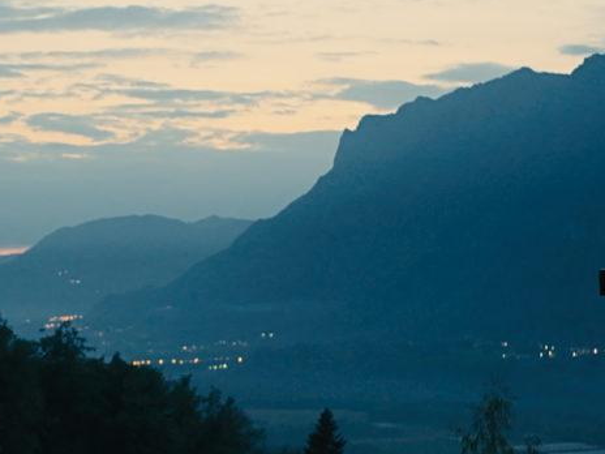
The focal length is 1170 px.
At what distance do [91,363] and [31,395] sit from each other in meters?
7.98

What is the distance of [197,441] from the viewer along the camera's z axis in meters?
56.5

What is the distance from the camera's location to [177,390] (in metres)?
58.4

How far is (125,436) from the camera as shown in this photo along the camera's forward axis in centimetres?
5331

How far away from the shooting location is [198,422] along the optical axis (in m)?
57.5

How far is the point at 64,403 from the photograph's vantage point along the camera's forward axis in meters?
53.9

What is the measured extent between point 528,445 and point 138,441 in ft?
62.0

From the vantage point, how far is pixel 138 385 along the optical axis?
181 feet

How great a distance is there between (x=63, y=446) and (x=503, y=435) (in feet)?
69.3

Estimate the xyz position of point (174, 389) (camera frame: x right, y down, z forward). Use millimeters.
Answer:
(-6538, 8281, 58701)

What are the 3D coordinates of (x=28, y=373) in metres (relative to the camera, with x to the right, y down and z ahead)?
(-11.52, 6.16, 47.90)

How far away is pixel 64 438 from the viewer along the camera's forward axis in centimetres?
5327

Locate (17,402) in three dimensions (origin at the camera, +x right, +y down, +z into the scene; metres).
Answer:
(-11.83, 7.29, 47.29)

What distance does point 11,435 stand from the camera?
1860 inches

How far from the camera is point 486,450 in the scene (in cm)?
4186
